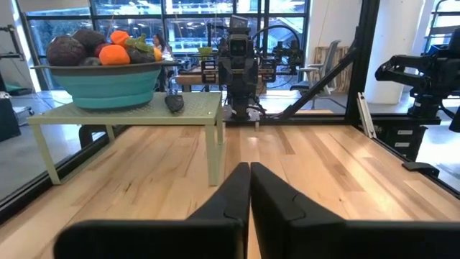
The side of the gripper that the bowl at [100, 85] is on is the left.
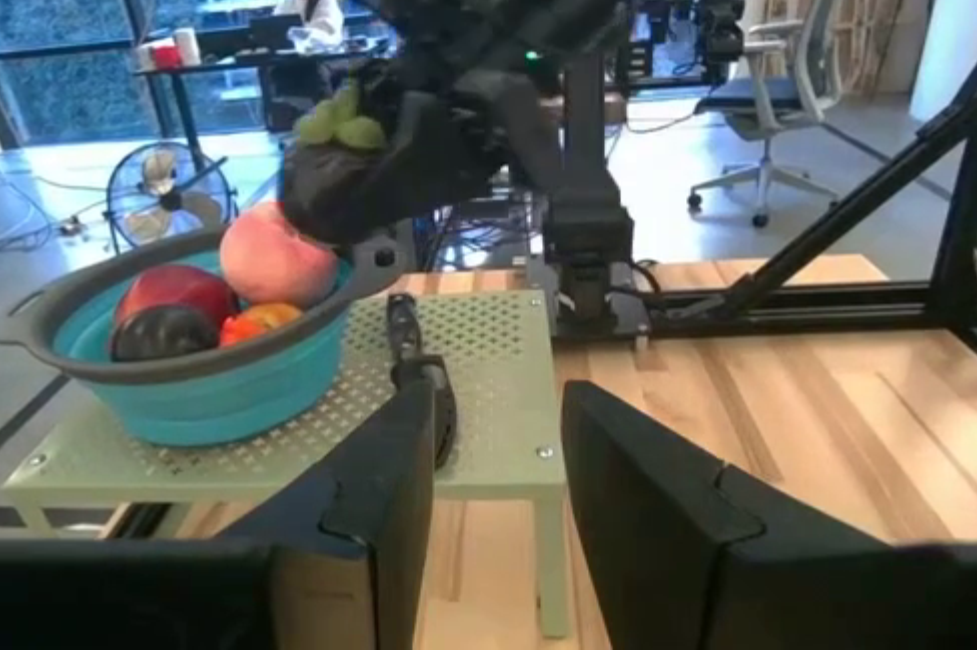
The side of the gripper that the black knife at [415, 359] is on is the left.
